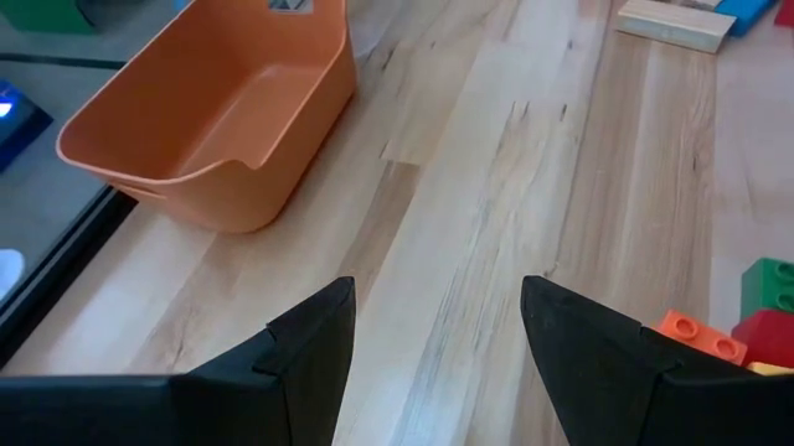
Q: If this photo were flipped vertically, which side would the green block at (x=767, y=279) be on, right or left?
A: right
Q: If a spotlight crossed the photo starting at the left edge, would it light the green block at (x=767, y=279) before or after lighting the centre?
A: after
